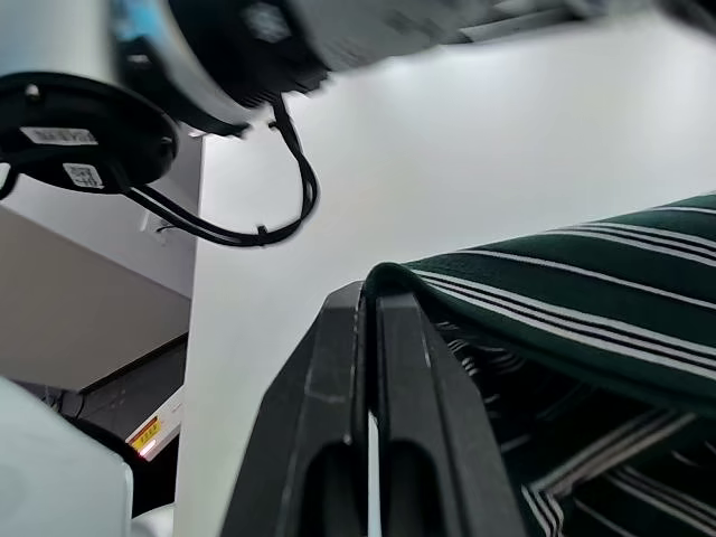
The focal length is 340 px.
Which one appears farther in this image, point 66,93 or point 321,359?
point 66,93

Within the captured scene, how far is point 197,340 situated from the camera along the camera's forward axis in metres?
0.312

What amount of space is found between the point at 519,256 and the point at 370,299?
51mm

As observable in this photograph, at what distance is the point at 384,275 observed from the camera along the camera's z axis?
88 mm

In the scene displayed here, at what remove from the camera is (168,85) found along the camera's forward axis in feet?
0.483

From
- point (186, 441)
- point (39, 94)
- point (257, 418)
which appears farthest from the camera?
point (186, 441)

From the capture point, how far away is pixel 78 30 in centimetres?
13.6

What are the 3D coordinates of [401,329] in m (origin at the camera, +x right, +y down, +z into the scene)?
(0.008, 0.009, 0.069)

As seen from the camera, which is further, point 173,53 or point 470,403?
point 173,53

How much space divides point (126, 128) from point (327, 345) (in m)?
0.151

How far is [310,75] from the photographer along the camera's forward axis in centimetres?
15.2

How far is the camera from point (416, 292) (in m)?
0.087

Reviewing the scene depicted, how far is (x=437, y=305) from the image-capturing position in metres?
0.090

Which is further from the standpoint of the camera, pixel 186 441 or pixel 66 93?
pixel 186 441

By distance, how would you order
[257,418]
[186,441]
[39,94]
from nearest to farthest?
1. [257,418]
2. [39,94]
3. [186,441]

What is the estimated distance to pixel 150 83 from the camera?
146 millimetres

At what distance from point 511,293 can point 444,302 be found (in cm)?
2.0

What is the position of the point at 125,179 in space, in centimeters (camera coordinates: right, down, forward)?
(-11.6, -5.2, 16.8)

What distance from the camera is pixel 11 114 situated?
140 millimetres

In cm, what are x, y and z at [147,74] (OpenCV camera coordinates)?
(-9.1, -9.0, 14.4)

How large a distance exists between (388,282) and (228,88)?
127 mm

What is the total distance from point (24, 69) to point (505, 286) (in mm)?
199
